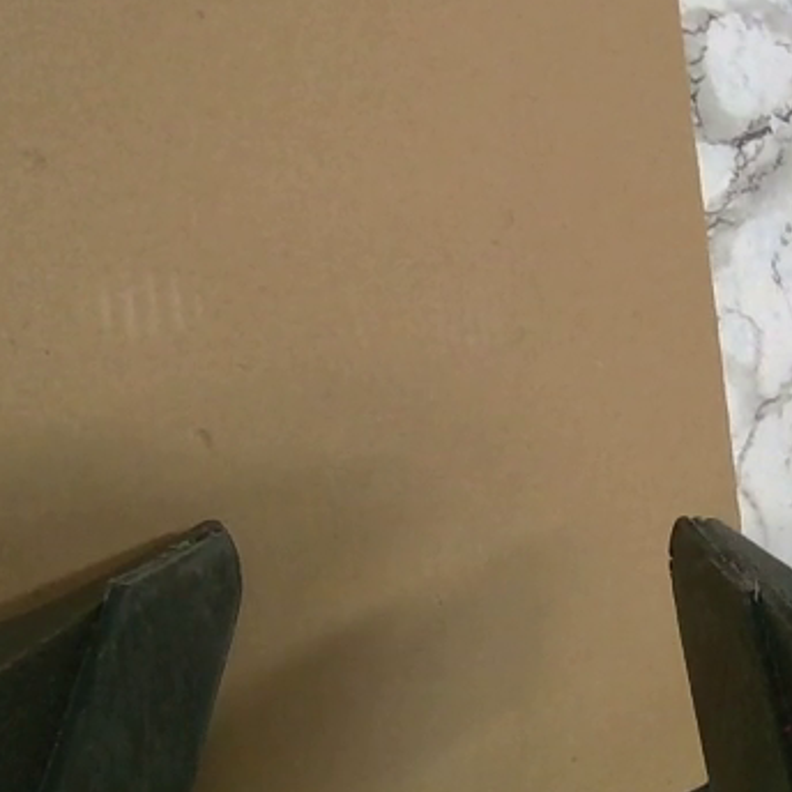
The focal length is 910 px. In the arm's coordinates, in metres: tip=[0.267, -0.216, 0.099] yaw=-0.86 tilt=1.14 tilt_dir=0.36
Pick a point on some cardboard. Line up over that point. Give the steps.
Cardboard: at (295, 219)
Where the gripper would land: (373, 541)
Error right in the image: about -0.019 m
Error up in the image: about 0.057 m
Image right, in the arm's axes = (cos(yaw), sin(yaw)) = (cos(-0.86), sin(-0.86)) = (0.652, -0.758)
Image up, in the arm's axes = (-sin(yaw), cos(yaw)) = (0.758, 0.652)
Move = error right * image right + error up * image up = -0.019 * (0.652, -0.758) + 0.057 * (0.758, 0.652) = (0.031, 0.052) m
Target = tip + move = (0.267, -0.216) + (0.031, 0.052) = (0.298, -0.164) m
Length of the move = sqrt(0.031^2 + 0.052^2) = 0.061 m
Lined up before moving (within 0.02 m)? 0.061 >= 0.02, so no
